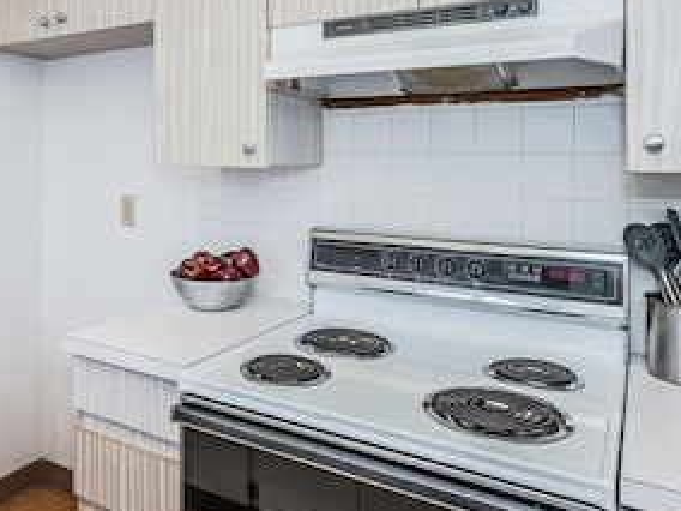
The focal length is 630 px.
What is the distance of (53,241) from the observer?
2507mm

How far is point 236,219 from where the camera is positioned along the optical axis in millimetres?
2042

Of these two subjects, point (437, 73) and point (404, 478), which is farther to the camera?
point (437, 73)

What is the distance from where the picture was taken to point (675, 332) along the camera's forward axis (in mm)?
1390

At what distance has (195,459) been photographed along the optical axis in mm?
1346

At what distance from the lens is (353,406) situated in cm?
122

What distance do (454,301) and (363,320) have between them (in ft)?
0.90

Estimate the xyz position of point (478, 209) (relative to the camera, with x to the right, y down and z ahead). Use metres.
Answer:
(0.35, -0.13, 1.70)

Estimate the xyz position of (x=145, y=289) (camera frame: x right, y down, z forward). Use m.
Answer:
(-0.74, 0.12, 2.29)

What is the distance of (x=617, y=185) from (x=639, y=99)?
35cm

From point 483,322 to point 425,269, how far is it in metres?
0.19

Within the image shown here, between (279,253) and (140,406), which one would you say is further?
(279,253)

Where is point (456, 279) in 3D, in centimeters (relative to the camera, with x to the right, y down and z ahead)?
(28, 5, 167)

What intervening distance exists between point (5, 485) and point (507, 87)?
93.8 inches

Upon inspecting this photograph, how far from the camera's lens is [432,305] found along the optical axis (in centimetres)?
172

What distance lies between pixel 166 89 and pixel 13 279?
123 centimetres

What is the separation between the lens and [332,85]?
176 centimetres

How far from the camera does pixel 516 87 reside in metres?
1.60

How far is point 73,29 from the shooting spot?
186 centimetres

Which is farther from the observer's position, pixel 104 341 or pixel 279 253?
pixel 279 253

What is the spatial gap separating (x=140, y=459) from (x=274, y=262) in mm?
743

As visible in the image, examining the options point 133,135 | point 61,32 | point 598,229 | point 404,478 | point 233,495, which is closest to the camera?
point 404,478

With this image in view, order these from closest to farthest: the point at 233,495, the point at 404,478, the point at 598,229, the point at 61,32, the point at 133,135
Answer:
the point at 404,478, the point at 233,495, the point at 598,229, the point at 61,32, the point at 133,135
